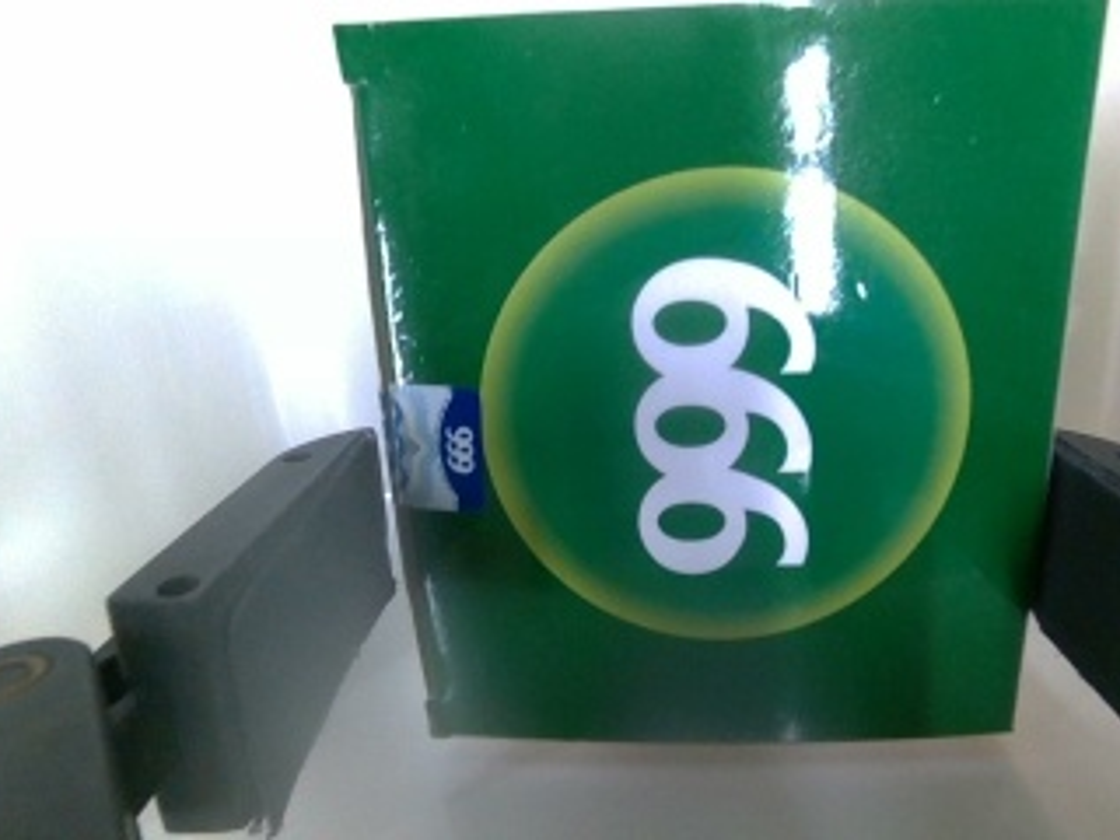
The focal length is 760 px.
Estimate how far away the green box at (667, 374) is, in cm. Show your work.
True size ≈ 6.7 cm
Opposite edges: (385, 383), (1054, 364)
Size in the image = √((1054 − 385)² + (383 − 364)²) = 669 px
Depth = focal length × true size / size in the image = 760 × 6.7 / 669 = 7.6 cm
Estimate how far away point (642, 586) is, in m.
0.08
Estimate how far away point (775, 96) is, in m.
0.07
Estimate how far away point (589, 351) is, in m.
0.07
